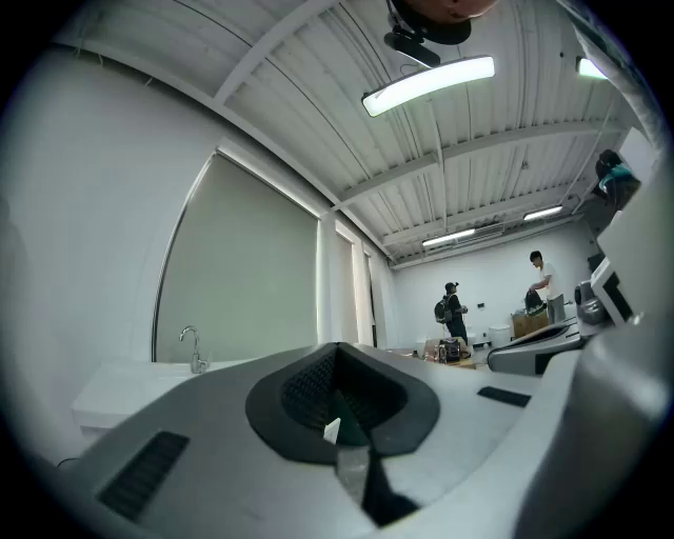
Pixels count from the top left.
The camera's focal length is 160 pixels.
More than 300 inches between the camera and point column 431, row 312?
no
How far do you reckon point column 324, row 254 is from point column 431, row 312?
330.6 centimeters or so.
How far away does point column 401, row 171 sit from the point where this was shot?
That's 176.8 centimeters.
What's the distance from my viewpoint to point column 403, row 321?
I'd say 391.6 centimeters.
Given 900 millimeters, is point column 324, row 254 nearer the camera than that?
no
